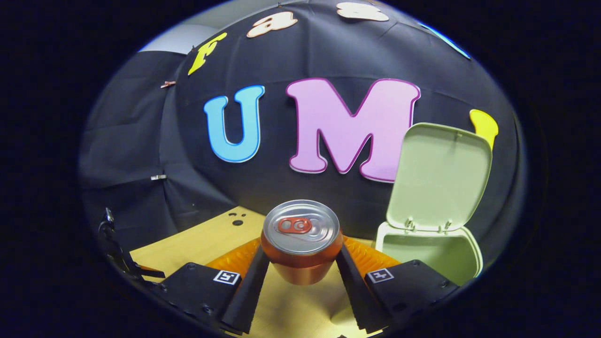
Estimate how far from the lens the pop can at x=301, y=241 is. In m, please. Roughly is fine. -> The pop can at x=301, y=241 sits about 0.09 m away.
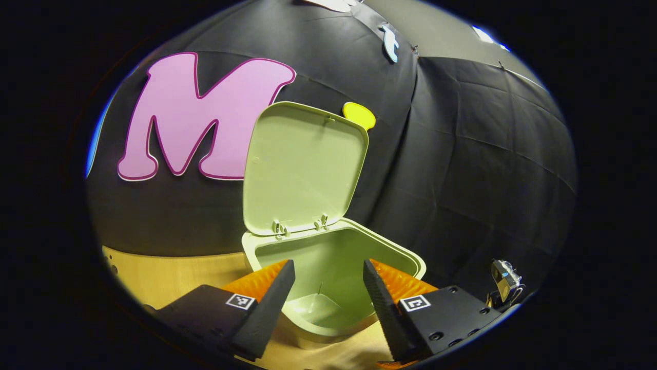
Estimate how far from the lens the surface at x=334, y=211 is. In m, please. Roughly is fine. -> The surface at x=334, y=211 sits about 0.28 m away.
